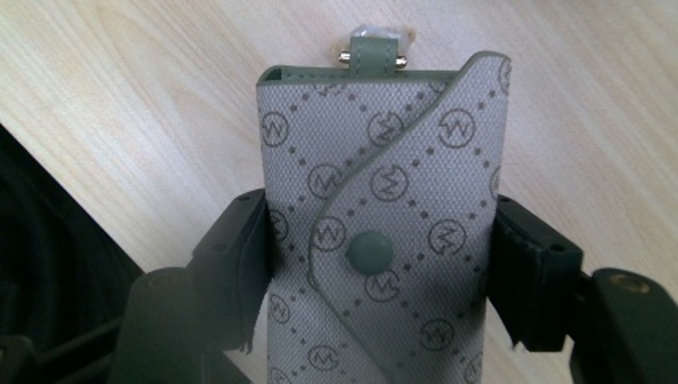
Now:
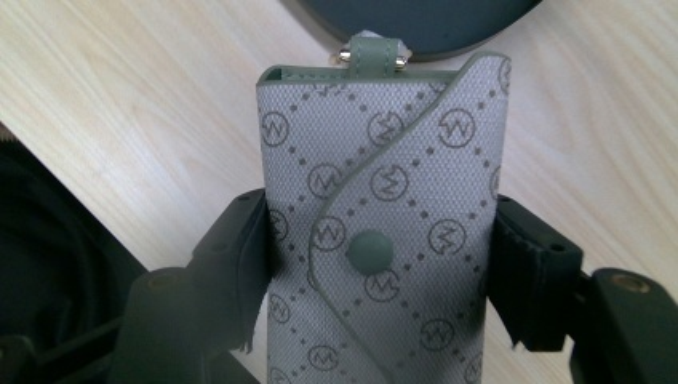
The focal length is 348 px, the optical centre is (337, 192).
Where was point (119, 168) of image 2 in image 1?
[77, 100]
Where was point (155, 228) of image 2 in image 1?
[130, 188]
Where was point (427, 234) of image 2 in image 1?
moved
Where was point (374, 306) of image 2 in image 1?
moved
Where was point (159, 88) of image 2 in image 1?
out of view
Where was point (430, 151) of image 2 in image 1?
moved
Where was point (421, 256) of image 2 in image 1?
moved
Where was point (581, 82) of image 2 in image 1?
out of view
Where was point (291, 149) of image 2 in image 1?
moved
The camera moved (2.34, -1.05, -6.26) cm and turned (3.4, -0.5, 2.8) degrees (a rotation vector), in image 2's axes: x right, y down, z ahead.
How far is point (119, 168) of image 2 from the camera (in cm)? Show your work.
In image 1: (77, 100)
Lens distortion: small
Corrected for the turn = (77, 100) rotated by (-3.4, 0.5, -2.8) degrees = (81, 135)
Parallax in x = 81 − 119 = -38 px
Pixels from centre = 81 − 337 = -256 px
Depth = (focal length × move right − pixels from centre × move ahead) ÷ parallax = (348 × 2.34 − (-256) × (-6.26)) ÷ (-38) = (814.32 − 1602.56) ÷ (-38) = -788.24 ÷ (-38) = 20.7 cm
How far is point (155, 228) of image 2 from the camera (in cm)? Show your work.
In image 1: (130, 188)
Lens distortion: small
Corrected for the turn = (130, 188) rotated by (-3.4, 0.5, -2.8) degrees = (134, 219)
Parallax in x = 134 − 155 = -21 px
Pixels from centre = 134 − 337 = -203 px
Depth = (focal length × move right − pixels from centre × move ahead) ÷ parallax = (348 × 2.34 − (-203) × (-6.26)) ÷ (-21) = (814.32 − 1270.78) ÷ (-21) = -456.46 ÷ (-21) = 21.7 cm
